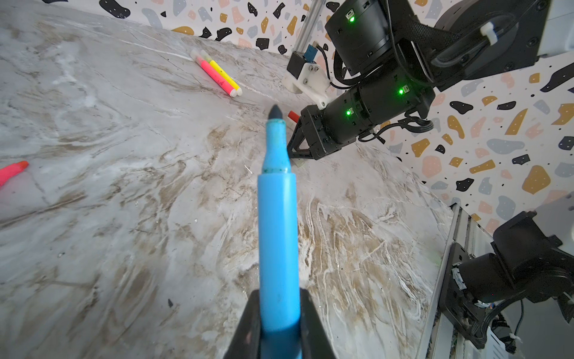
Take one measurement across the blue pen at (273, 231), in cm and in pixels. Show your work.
True span ~ 1.3 cm
Edge pixels: (258, 232), (297, 231)
Apparent span = sqrt((297 - 258)**2 + (232 - 231)**2) = 39 px
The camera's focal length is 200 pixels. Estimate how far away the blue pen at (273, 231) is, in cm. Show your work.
Distance = focal length * true span / apparent span = 200 * 1.3 / 39 = 6.7 cm
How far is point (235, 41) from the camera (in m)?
0.615
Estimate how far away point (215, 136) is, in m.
0.316
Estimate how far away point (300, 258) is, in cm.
25.3
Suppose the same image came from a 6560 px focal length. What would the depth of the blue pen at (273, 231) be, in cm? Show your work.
Distance = focal length * true span / apparent span = 6560 * 1.3 / 39 = 218.7 cm
